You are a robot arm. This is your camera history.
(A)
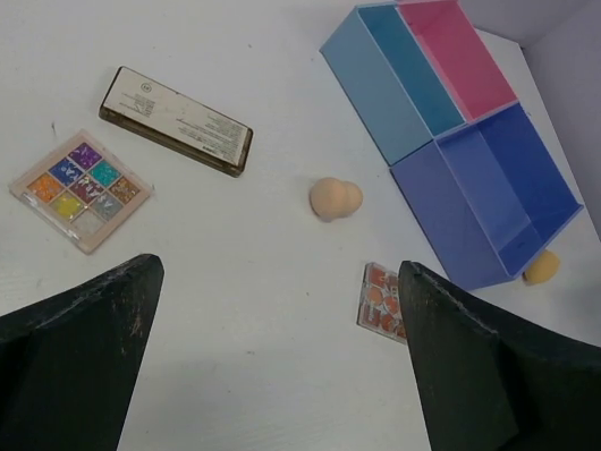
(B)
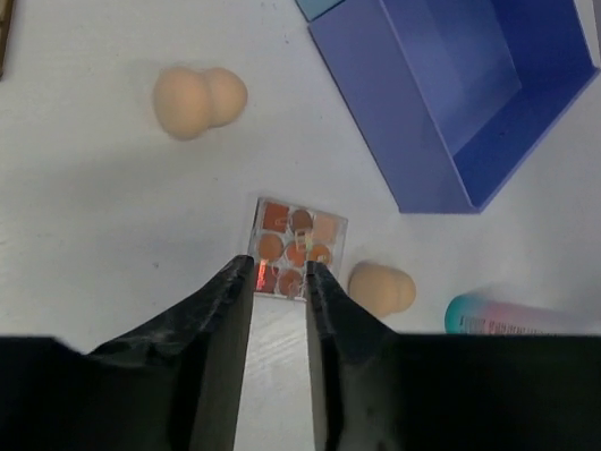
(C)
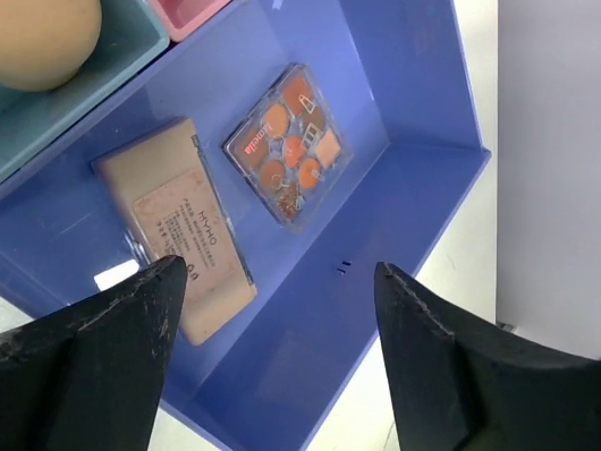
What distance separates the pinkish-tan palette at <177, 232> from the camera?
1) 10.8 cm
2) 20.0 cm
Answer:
2) 20.0 cm
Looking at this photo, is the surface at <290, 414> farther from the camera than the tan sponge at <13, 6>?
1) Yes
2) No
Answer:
1) Yes
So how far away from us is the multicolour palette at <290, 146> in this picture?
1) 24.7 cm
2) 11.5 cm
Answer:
1) 24.7 cm
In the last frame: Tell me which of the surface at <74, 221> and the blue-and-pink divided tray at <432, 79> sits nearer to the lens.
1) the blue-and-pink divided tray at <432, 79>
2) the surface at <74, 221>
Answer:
2) the surface at <74, 221>
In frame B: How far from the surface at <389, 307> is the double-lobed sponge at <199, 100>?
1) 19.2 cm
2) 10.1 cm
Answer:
1) 19.2 cm
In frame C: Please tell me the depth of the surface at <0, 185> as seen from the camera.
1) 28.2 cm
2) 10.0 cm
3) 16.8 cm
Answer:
2) 10.0 cm
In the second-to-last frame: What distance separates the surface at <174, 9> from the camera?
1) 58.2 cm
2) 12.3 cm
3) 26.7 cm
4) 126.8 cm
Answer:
3) 26.7 cm
